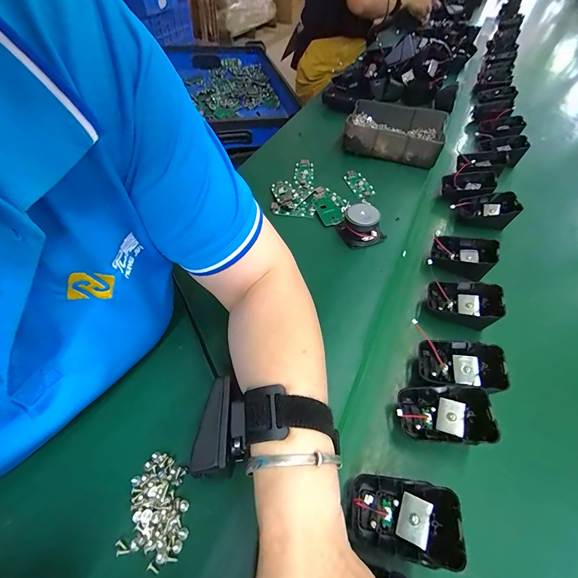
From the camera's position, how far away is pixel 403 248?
1.304ft

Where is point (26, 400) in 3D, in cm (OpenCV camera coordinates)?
(-18.3, 7.8, 20.7)

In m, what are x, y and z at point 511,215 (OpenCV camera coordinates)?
(0.293, -0.097, 0.390)

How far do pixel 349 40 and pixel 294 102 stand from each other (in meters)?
0.343

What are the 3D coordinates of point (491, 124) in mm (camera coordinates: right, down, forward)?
(393, -319, 575)

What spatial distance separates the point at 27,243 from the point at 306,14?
1.407m

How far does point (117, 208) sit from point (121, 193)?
1.0 centimetres

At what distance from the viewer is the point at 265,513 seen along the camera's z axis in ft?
0.574

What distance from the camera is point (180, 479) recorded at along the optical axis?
233mm

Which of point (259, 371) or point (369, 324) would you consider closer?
point (259, 371)

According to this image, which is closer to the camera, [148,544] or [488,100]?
[148,544]

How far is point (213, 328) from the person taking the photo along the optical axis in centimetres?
32.1

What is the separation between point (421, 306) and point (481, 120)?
50.7cm

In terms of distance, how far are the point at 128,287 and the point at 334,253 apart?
251mm

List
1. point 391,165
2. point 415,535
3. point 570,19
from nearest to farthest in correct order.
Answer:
1. point 415,535
2. point 391,165
3. point 570,19

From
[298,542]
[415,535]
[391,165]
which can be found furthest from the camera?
[391,165]

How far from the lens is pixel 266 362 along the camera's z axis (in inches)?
8.70

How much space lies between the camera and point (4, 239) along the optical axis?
0.141 metres

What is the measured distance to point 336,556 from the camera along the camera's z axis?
165 mm

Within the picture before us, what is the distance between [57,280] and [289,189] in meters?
0.336

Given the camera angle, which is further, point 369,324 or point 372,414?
point 369,324

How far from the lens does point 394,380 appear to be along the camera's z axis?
0.949ft

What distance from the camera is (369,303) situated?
1.123ft
